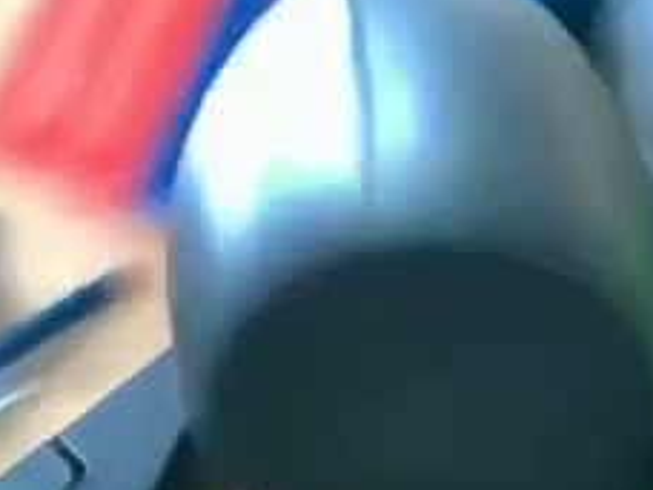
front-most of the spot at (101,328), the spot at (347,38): The spot at (347,38)
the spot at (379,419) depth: 6.5cm
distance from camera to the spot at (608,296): 6.2cm
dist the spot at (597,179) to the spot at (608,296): 1.0cm
